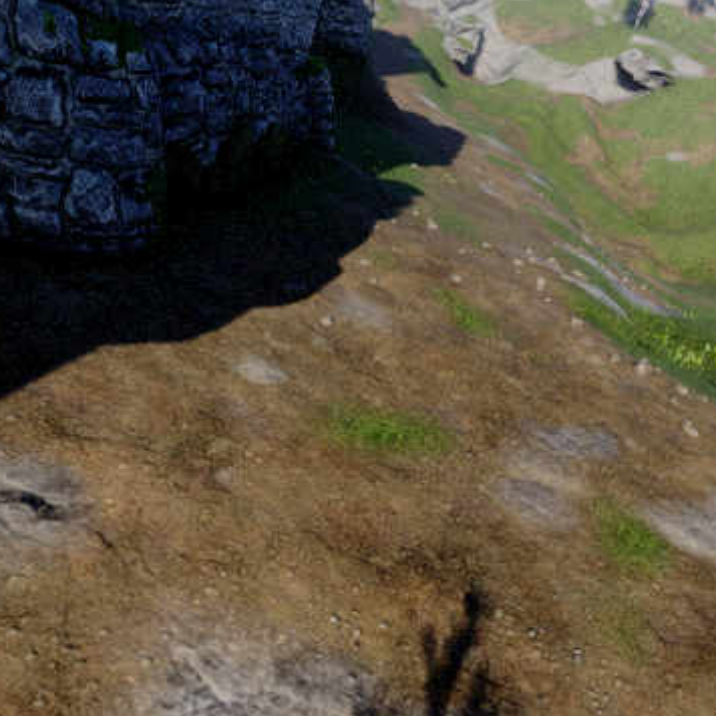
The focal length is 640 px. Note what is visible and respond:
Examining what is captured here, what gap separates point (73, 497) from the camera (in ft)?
18.8

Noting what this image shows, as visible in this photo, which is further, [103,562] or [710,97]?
[710,97]

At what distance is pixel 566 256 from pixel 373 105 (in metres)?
17.2

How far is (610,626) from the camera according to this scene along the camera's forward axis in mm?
6088

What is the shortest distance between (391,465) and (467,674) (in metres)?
2.52

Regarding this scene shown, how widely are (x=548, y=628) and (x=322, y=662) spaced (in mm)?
2234

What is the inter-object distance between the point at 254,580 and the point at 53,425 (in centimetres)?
241

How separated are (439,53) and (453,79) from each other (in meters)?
5.73

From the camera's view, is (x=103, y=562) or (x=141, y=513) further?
(x=141, y=513)

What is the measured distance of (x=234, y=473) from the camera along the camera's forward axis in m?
6.50

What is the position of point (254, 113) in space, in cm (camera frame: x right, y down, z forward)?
(-210, -520, 1417)

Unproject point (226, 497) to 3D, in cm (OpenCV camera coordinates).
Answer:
(-116, 129, 621)

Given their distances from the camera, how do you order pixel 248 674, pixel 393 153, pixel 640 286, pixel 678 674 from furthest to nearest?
pixel 393 153
pixel 640 286
pixel 678 674
pixel 248 674

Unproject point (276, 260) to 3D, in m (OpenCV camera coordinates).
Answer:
(-1.26, -1.60, 10.87)

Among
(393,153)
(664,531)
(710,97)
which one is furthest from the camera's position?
(710,97)

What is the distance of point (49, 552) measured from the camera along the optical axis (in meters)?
5.24

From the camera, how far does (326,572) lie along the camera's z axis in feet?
19.1

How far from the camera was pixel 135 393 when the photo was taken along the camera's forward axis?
7073 millimetres

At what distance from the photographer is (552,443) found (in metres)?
8.60

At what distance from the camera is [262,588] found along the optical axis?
216 inches

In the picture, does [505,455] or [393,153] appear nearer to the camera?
[505,455]

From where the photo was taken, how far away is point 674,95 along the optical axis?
66032 mm

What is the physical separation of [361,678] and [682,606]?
376cm
